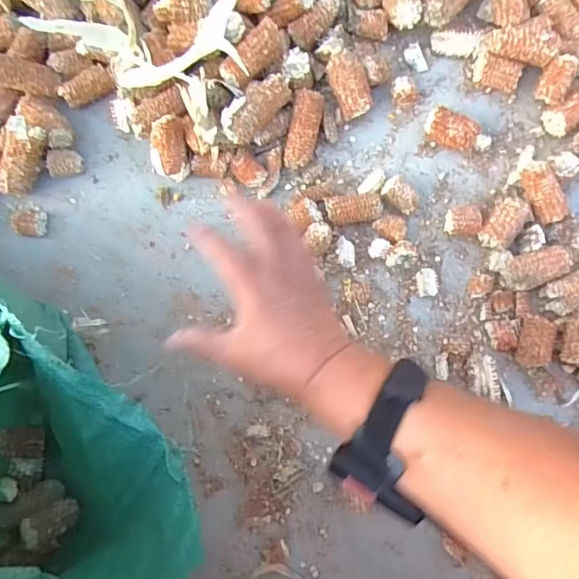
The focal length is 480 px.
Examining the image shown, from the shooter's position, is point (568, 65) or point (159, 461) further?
point (568, 65)

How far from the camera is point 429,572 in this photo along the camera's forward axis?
1.534 ft

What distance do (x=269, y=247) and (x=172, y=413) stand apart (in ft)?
0.781

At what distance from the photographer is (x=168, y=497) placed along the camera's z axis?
355 mm

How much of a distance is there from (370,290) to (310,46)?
0.851ft

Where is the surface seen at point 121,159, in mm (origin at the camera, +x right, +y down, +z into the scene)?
(-182, -141, 524)

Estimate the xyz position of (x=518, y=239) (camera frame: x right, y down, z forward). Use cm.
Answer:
(22.8, -5.0, 48.1)

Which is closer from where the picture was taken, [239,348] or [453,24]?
[239,348]

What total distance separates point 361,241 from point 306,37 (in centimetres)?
21.7

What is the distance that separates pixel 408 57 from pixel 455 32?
5.1 cm

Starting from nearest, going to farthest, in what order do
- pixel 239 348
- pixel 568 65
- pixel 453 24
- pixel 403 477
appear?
pixel 403 477 → pixel 239 348 → pixel 568 65 → pixel 453 24

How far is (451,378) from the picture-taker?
1.573 ft

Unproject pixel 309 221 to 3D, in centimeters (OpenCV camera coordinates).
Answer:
(2.0, -6.7, 47.9)

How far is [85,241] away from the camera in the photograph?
1.695ft

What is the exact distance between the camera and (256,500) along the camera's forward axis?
48.3 cm

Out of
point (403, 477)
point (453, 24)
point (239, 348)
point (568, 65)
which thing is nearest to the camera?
point (403, 477)

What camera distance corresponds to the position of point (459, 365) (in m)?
0.479

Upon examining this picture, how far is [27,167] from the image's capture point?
48.5cm

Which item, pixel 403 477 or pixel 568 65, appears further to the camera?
pixel 568 65

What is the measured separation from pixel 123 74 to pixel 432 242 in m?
0.351

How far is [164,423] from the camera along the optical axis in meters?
0.490

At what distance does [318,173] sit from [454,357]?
9.12 inches

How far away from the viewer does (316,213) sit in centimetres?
48.5
